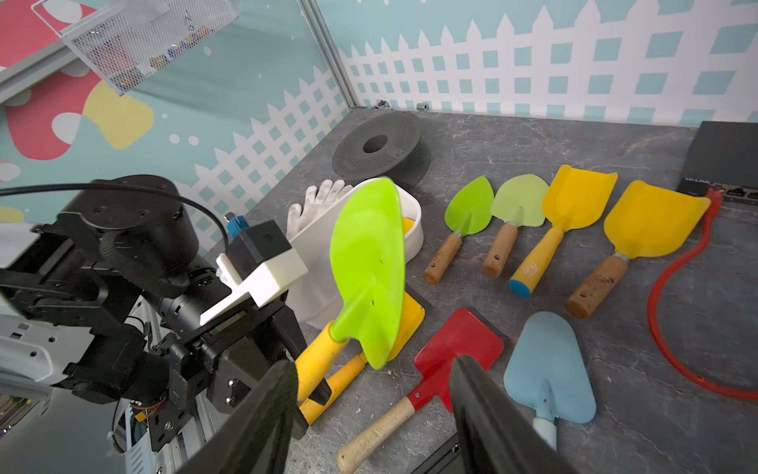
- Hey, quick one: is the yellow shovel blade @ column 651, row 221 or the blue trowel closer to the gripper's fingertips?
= blue trowel
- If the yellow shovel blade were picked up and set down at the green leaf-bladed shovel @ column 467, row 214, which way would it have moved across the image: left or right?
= left
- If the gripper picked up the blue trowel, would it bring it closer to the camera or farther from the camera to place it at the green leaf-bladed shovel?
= farther
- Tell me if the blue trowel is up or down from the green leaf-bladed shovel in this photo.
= down
